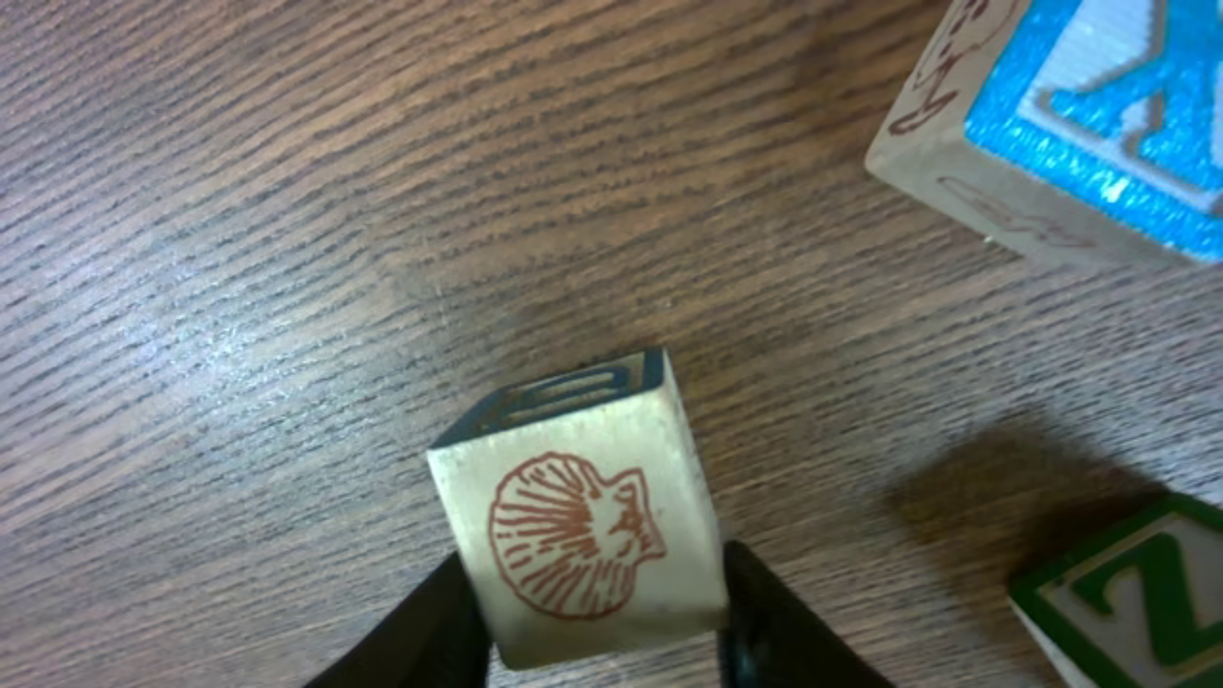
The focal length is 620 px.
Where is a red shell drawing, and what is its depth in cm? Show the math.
Position in the image: (576, 536)
Edges: (551, 454), (598, 617)
Span in pixels = √((598 - 551)² + (617 - 454)²) = 170 px
Physical span ≈ 2.1 cm
Distance = focal length × physical span / span in pixels = 620 × 2.1 / 170 = 7.7 cm
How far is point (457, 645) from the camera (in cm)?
7.3
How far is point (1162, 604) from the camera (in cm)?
8.0
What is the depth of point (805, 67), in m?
0.088
